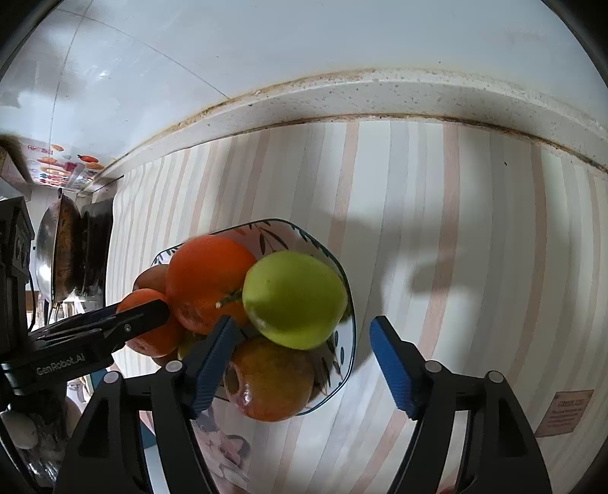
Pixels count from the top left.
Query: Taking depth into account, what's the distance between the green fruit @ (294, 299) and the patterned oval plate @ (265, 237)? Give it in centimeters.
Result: 8.3 cm
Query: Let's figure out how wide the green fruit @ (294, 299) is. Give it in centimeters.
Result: 5.7 cm
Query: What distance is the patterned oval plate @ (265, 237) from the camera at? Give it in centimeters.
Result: 18.6 cm
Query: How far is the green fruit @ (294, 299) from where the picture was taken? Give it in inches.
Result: 4.6 in
